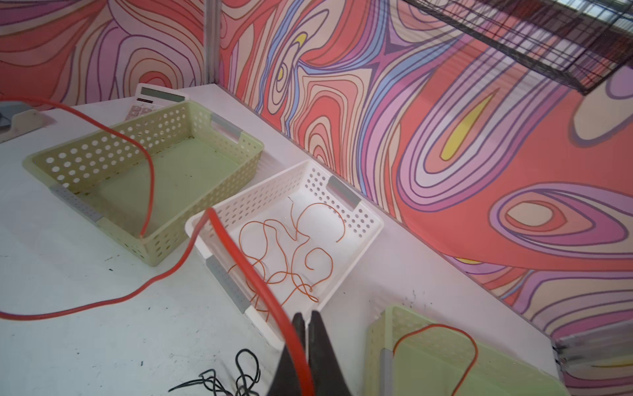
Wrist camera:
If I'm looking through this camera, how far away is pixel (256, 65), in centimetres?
About 68.2 cm.

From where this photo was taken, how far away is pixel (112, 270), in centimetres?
Somewhere near 31.8 cm.

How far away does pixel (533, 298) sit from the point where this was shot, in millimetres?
Around 507 mm.

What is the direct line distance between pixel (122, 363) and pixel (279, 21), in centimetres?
About 72.0 cm, straight-line.

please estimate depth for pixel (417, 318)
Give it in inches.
Pixel (417, 318) sits about 13.0 in away.

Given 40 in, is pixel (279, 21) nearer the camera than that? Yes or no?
Yes.

